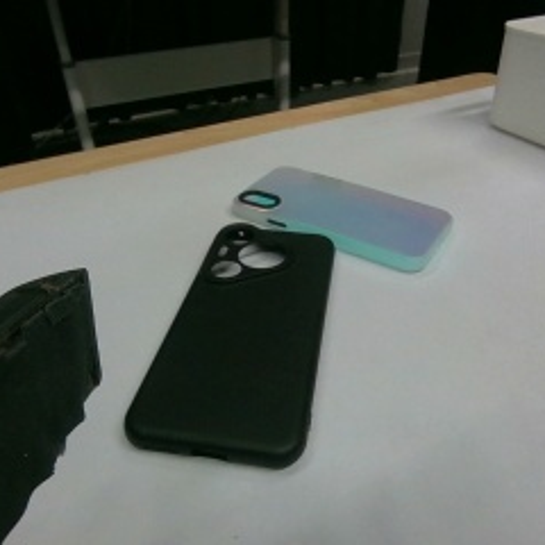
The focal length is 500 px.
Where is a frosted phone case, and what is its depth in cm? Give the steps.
Position in the image: (384, 228)
Opposite edges: (249, 189), (438, 244)
Span in the image = √((438 − 249)² + (244 − 189)²) = 197 px
True span ≈ 14.1 cm
Distance = focal length × true span ÷ span in the image = 500 × 14.1 ÷ 197 = 35.8 cm
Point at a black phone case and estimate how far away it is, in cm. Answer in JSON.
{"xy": [223, 396], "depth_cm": 21.4}
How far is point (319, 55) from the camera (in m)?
2.405
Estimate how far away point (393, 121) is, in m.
0.514
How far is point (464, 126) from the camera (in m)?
0.503
